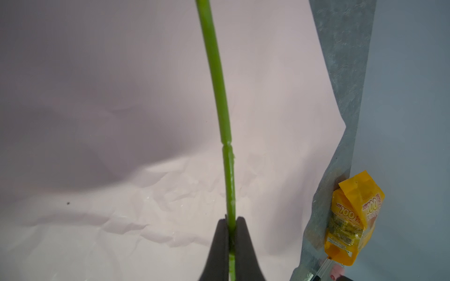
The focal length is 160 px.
Question: Were the photo reflected across its vertical midline, where would the paper at [113, 183] end up, right or left?
Answer: right

Question: If the image is split into two equal columns numbered 0 and 1 from the left, which holds the paper at [113, 183], column 1 or column 0?
Answer: column 0

